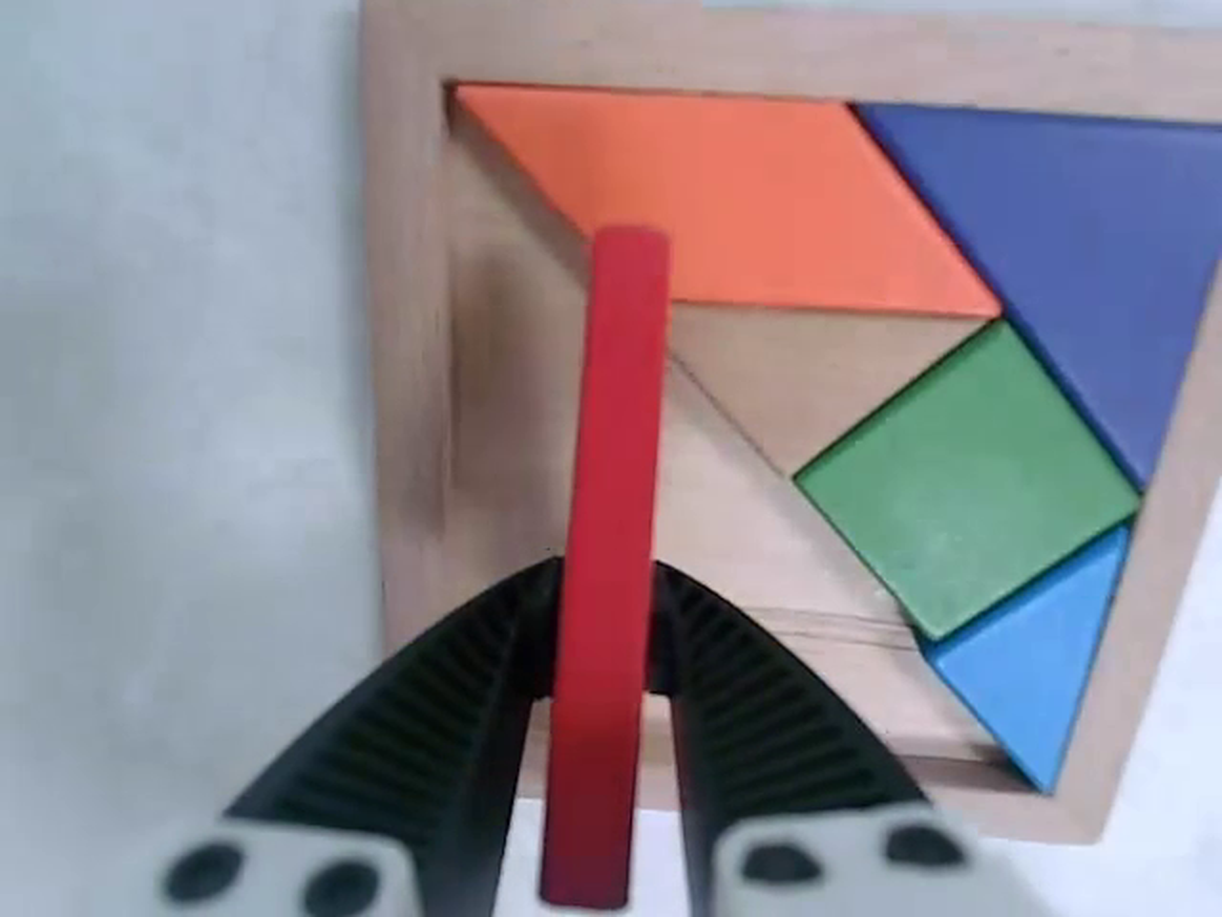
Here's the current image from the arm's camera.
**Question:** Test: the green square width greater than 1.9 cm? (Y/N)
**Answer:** Y

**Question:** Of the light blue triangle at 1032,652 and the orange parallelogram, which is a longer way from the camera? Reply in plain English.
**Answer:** The light blue triangle is further.

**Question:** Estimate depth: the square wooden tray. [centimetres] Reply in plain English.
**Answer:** The square wooden tray sits about 12.5 cm away.

